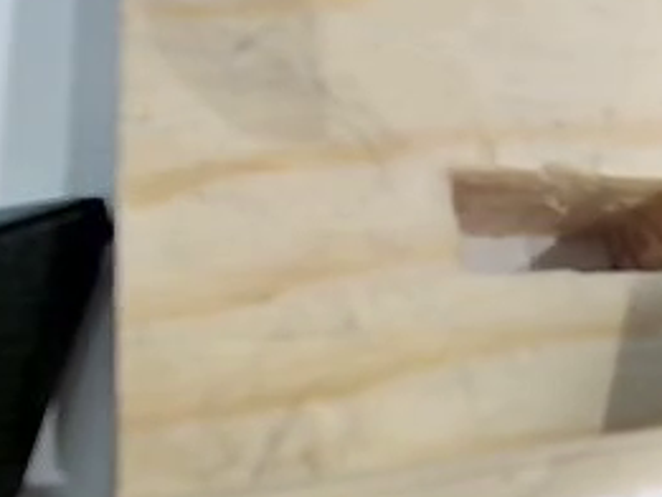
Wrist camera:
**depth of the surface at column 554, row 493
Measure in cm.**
9.8 centimetres

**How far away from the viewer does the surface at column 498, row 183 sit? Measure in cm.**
9.5 centimetres

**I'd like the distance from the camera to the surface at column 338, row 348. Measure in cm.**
8.8 centimetres

